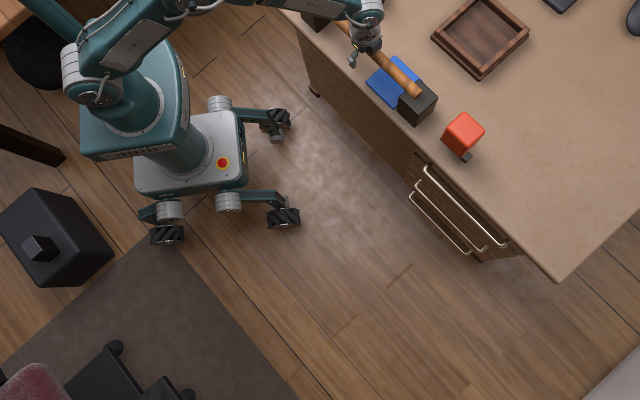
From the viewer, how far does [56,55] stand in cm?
192.3

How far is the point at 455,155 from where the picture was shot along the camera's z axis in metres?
1.116

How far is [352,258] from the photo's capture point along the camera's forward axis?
1829 millimetres

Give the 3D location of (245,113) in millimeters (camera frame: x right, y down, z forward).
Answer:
(-277, -322, 1630)

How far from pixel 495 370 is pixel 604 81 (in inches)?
44.46

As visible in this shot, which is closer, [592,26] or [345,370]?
[592,26]

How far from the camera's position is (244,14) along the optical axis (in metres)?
2.080

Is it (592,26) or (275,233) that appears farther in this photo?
(275,233)

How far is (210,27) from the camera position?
6.845 feet

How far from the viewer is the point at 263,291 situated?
6.048 feet

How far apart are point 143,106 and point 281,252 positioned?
97.0cm

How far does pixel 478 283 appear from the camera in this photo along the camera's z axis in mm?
1761

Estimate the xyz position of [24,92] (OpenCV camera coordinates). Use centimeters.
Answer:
(-143.7, -52.3, 212.8)

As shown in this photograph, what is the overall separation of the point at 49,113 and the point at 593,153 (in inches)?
88.00

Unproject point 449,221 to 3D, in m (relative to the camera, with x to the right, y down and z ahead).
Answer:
(0.413, 0.069, 1.395)

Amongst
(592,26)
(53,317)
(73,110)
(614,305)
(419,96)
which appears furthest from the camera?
(73,110)

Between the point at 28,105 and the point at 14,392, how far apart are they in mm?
1409

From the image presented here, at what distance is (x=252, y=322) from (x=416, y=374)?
0.693 meters

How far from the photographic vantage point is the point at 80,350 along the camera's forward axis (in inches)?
73.67

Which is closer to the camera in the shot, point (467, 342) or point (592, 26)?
point (592, 26)

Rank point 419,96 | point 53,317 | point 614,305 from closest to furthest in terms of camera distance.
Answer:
point 419,96
point 614,305
point 53,317

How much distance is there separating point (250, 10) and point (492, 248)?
1534 millimetres

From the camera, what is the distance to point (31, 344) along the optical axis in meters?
1.898
